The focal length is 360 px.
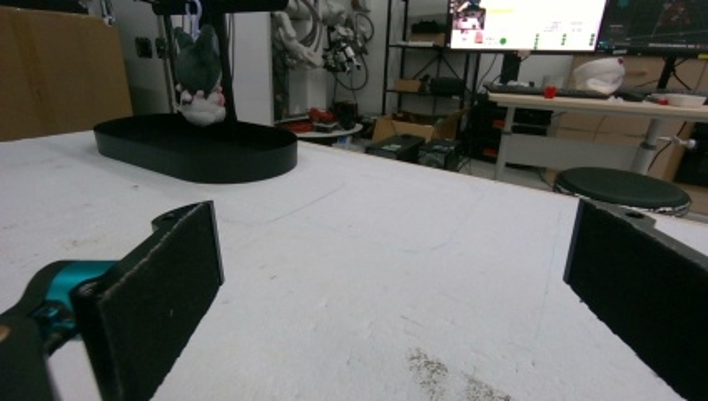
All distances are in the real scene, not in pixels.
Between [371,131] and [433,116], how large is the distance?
570mm

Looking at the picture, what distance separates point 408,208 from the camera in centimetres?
33.2

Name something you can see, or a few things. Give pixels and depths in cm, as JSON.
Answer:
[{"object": "toy", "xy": [199, 71], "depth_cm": 46.3}]

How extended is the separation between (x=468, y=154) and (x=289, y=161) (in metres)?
2.548

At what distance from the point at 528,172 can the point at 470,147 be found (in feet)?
1.479

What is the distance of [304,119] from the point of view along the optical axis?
2950 mm

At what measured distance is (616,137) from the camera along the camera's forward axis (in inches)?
77.54

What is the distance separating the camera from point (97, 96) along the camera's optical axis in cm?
169.3

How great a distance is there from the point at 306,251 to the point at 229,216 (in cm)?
8.8

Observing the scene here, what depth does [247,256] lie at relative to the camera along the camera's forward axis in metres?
0.248

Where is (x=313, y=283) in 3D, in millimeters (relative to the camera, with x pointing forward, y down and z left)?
(222, 50, 24)

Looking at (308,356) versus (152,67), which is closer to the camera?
(308,356)

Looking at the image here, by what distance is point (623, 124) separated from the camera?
1.937 m

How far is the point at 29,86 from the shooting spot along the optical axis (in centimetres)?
146.5

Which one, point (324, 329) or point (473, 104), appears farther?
point (473, 104)

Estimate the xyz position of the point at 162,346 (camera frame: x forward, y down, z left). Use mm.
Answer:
(67, 27, 35)

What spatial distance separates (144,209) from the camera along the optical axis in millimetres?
312

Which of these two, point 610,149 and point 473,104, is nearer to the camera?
point 610,149
